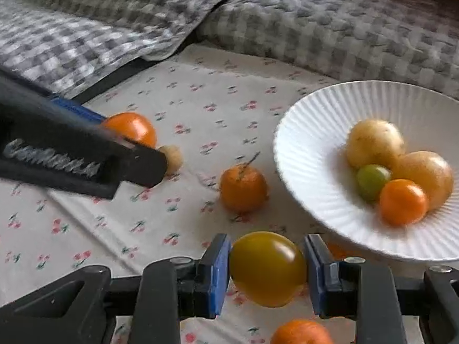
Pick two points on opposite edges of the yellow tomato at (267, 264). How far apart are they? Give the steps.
True size ≈ 2.8 cm
Edge pixels: (267, 231), (267, 307)
Size in pixels = 307 − 231 = 76 px
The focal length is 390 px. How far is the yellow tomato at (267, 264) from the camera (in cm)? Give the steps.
Depth = focal length × true size ÷ size in pixels = 390 × 2.8 ÷ 76 = 14.4 cm
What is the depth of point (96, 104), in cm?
41.5
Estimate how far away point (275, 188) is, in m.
0.33
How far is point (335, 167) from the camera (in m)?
0.32
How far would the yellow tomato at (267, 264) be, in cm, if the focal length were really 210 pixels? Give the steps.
Depth = focal length × true size ÷ size in pixels = 210 × 2.8 ÷ 76 = 7.7 cm
